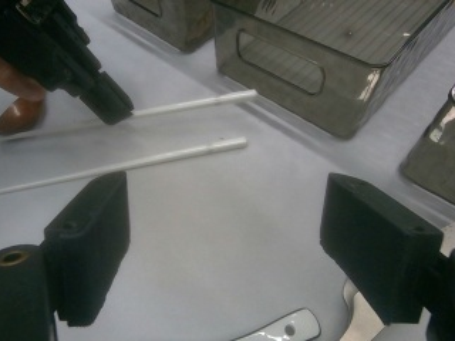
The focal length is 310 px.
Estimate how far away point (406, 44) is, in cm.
19.9
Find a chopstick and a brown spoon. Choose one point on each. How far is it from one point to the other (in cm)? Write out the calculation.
Chopstick: pixel (195, 104), depth ≈ 29.7 cm
Brown spoon: pixel (18, 117), depth ≈ 29.5 cm
Offset across the image ≈ 17.1 cm
Depth offset = 29.7 − 29.5 = 0.2 cm
Straight-line distance = √(offset across the image² + depth offset²) = √(17.1² + 0.2²) = 17.1 cm
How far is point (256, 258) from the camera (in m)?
0.213
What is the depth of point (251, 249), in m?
0.217
